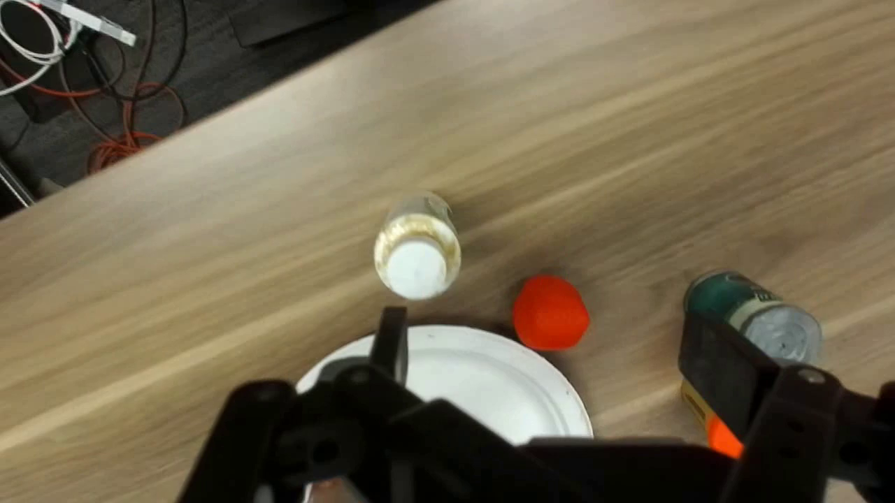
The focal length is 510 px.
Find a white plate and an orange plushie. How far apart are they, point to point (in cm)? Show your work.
White plate: at (473, 369), depth ~ 34.3 cm
Orange plushie: at (551, 320), depth ~ 29.1 cm
Gap in the image plane ~ 5.7 cm
Depth gap = 34.3 - 29.1 = 5.2 cm
Total distance = sqrt(gap in the image plane**2 + depth gap**2) = sqrt(5.7**2 + 5.2**2) = 7.7 cm
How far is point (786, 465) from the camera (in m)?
0.081
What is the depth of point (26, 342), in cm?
33.0
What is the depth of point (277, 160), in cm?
30.2
